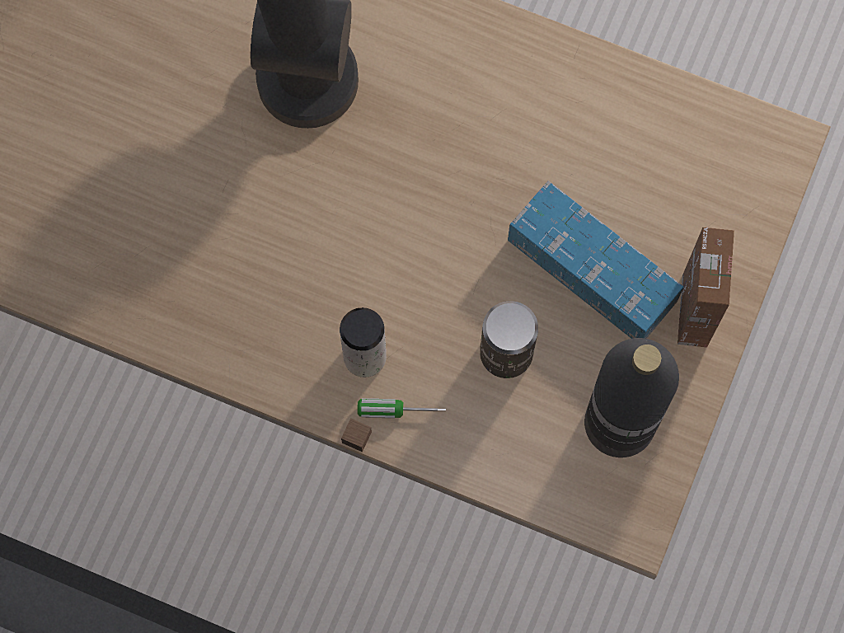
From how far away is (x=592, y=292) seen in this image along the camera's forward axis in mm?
2474

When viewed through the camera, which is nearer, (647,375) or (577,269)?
(647,375)

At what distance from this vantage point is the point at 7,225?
2556 millimetres

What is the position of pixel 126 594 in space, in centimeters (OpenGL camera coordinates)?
(-26.9, -25.3, -184.4)

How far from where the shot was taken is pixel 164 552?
3367 mm

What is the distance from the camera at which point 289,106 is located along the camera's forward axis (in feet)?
8.409

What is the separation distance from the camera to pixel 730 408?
3.436 metres

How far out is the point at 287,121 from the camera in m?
2.579

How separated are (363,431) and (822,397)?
4.067ft

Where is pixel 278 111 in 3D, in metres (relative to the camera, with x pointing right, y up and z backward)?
(-0.181, 0.259, -2.564)

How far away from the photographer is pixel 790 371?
3.454 m

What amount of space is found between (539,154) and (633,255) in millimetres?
201

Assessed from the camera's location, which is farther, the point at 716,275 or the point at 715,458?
the point at 715,458

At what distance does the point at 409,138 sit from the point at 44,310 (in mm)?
509

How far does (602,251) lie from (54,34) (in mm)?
768

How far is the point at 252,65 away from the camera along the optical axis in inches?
96.62

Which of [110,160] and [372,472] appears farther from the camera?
[372,472]
